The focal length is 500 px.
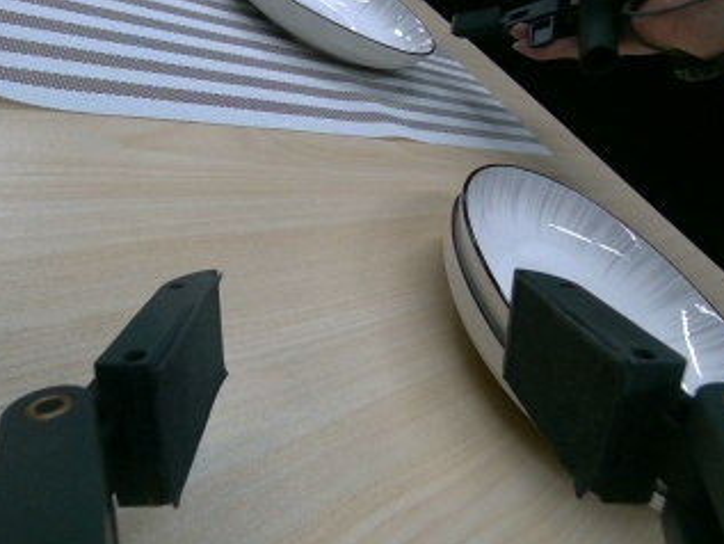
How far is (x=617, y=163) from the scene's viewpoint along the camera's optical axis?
624 mm

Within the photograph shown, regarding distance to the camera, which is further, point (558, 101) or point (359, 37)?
point (558, 101)

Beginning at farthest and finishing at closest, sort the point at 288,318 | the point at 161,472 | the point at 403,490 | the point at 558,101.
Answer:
1. the point at 558,101
2. the point at 288,318
3. the point at 403,490
4. the point at 161,472

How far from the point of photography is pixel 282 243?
19.8 cm

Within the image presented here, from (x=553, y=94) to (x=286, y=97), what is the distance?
48.1 centimetres

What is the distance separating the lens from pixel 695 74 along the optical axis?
1.190 ft

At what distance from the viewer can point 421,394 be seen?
183 millimetres

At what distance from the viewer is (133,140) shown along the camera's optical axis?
0.19m

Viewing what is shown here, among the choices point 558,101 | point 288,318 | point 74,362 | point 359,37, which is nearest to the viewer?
point 74,362

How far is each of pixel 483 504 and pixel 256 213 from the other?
0.443ft

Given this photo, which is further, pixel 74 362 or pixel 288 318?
pixel 288 318

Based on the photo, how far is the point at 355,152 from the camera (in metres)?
0.28

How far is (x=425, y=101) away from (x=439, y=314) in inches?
9.07

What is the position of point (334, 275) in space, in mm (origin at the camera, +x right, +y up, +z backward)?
(-12, -1, -202)

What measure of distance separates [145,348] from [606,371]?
6.7 cm

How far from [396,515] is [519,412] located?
0.08 m

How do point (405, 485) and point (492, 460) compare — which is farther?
point (492, 460)

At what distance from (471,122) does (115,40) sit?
0.917ft

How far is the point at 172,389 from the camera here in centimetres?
7.0

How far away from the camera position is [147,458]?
67 mm

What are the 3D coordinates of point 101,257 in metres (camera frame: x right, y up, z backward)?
(-0.082, 0.005, -0.150)

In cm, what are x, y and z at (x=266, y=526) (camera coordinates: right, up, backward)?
(-2.5, -6.5, -12.4)

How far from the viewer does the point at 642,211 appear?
499mm
